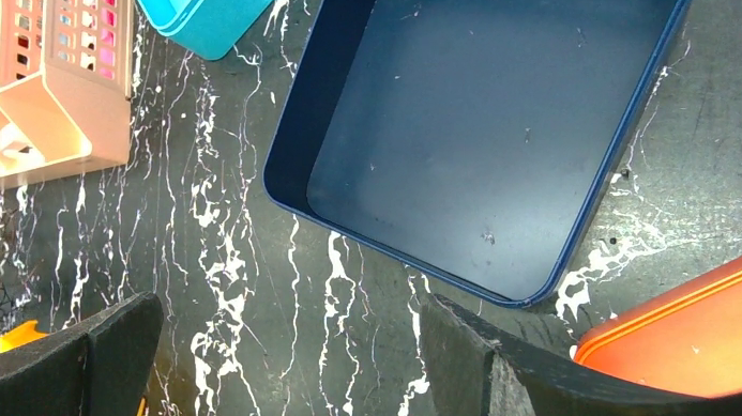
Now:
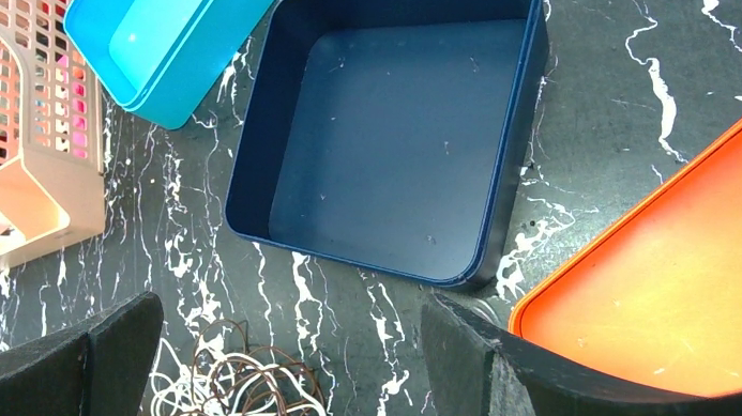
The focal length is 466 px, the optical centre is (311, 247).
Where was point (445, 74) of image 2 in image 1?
[542, 44]
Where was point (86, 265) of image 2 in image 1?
[106, 196]
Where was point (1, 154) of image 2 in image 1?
[22, 61]
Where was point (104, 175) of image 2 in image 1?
[131, 101]
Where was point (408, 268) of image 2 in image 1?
[459, 268]
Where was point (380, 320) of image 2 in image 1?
[417, 314]
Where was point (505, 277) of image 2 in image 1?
[568, 295]
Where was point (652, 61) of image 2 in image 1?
out of view
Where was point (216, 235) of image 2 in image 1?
[248, 189]
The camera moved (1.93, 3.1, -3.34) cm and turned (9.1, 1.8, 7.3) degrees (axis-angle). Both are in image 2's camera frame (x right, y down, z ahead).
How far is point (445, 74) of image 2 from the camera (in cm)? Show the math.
Same point in image 1: (542, 44)
Lens distortion: small
Corrected for the turn = (542, 44) rotated by (-9.1, -1.8, -7.3) degrees = (490, 105)
Shift in x = 490 − 445 = 45 px
Pixels from centre = 490 − 311 = 179 px
Depth = (focal length × move right − pixels from centre × move ahead) ÷ shift = (466 × 1.93 − 179 × (-3.34)) ÷ 45 = (899.38 − (-597.86)) ÷ 45 = 1497.24 ÷ 45 = 33.3 cm
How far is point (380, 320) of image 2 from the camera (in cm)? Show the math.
Same point in image 1: (417, 314)
Lens distortion: small
Corrected for the turn = (417, 314) rotated by (-9.1, -1.8, -7.3) degrees = (418, 377)
Shift in y = 377 − 320 = 57 px
Pixels from centre = 377 − 247 = 130 px
Depth = (focal length × move down − pixels from centre × move ahead) ÷ shift = (466 × 3.1 − 130 × (-3.34)) ÷ 57 = (1444.6 − (-434.2)) ÷ 57 = 1878.8 ÷ 57 = 33.0 cm
